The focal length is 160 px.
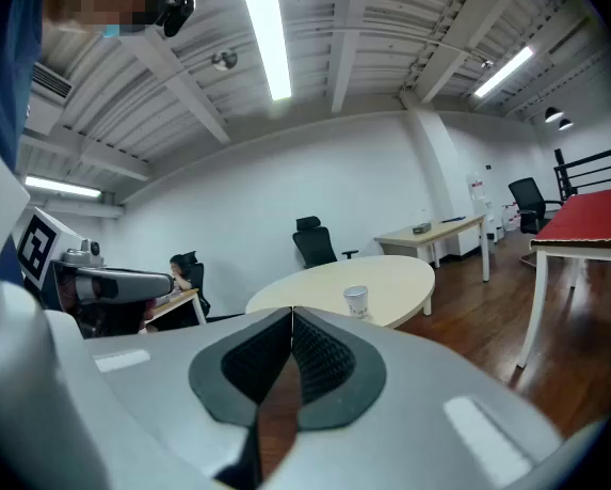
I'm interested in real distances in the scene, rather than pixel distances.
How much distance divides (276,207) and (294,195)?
10.96 inches

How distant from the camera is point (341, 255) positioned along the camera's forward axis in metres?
2.042

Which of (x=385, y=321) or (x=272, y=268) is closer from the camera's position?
(x=385, y=321)

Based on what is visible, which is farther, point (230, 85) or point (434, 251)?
point (434, 251)

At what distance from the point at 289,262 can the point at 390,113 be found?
2597mm

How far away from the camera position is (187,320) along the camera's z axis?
1.350 metres

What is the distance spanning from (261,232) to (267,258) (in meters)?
0.356

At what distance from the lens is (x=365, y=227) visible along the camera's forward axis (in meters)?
2.000

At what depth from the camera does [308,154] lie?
1.925 meters

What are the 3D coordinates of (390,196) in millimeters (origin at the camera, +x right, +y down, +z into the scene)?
(1142, -619, 1953)

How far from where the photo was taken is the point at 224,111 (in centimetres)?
151.0

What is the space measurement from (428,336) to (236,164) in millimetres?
2772

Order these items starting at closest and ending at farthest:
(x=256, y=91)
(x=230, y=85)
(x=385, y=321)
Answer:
(x=385, y=321) < (x=230, y=85) < (x=256, y=91)

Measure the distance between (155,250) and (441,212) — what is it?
4.511 m

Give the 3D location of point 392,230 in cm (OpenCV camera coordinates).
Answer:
(115.9, -18.2, 199.3)

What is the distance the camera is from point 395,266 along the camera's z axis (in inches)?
31.69

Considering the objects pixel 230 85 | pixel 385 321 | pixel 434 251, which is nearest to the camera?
pixel 385 321

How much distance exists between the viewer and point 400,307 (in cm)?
44.0

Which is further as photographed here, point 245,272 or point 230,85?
point 245,272

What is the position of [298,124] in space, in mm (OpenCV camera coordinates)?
(-84, -1588, 1791)

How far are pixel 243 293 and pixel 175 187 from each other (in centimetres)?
196.6

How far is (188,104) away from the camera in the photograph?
0.992 meters

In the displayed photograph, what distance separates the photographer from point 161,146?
1.628 metres
